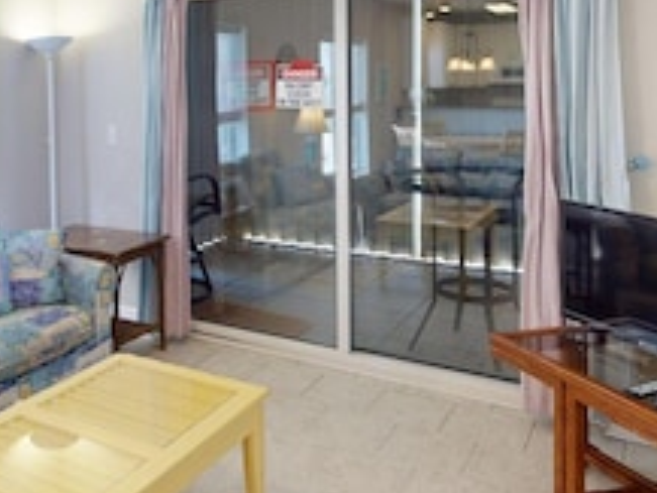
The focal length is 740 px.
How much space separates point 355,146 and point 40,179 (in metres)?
2.02

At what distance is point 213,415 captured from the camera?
2.41 m

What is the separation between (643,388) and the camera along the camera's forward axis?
8.79 ft

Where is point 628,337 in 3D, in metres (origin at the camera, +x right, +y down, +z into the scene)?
(0.96, 0.28, 3.06)

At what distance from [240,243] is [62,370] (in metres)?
1.54

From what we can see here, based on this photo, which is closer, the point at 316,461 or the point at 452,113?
the point at 316,461

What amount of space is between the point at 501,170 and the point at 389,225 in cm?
63

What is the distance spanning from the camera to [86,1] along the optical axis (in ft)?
14.4

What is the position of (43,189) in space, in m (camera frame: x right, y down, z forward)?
(-1.85, -0.36, 4.52)

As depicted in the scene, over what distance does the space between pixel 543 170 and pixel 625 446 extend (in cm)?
115

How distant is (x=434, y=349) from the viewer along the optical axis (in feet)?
13.6

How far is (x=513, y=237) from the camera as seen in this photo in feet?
12.7

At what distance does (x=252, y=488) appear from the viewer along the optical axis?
2572 millimetres

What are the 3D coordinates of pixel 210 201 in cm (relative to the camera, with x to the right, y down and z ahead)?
(-75, -28, 451)

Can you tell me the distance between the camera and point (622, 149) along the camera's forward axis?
11.1 feet

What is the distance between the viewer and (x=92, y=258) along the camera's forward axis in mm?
3852

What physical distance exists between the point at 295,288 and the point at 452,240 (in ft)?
3.04

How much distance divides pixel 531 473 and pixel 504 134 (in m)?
1.43

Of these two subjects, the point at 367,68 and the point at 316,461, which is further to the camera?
the point at 367,68

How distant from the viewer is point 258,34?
4.17 m
